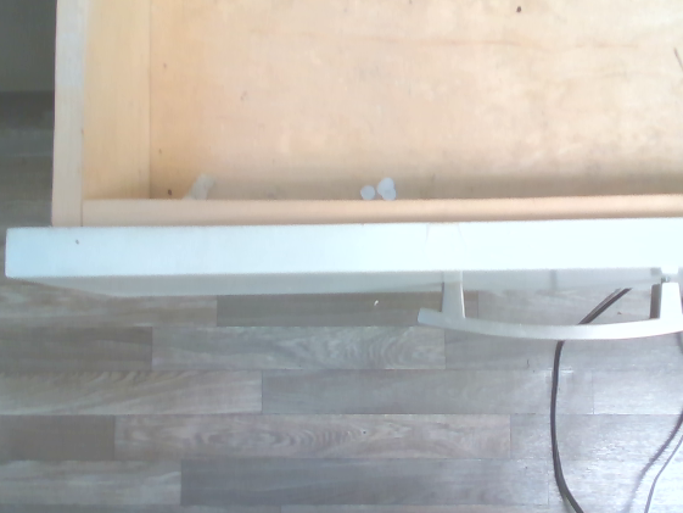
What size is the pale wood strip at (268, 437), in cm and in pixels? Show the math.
Real size: about 59.4 cm
Edge pixels: (116, 437), (509, 437)
Size in pixels = 509 - 116 = 393 px
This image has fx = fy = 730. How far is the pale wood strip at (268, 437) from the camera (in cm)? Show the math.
Distance = focal length * real size / size in pixels = 730 * 59.4 / 393 = 110.3 cm
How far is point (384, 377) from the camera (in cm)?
111.7
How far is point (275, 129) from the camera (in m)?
0.42
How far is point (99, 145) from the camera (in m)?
0.35
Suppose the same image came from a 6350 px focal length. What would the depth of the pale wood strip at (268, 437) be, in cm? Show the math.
Distance = focal length * real size / size in pixels = 6350 * 59.4 / 393 = 959.8 cm
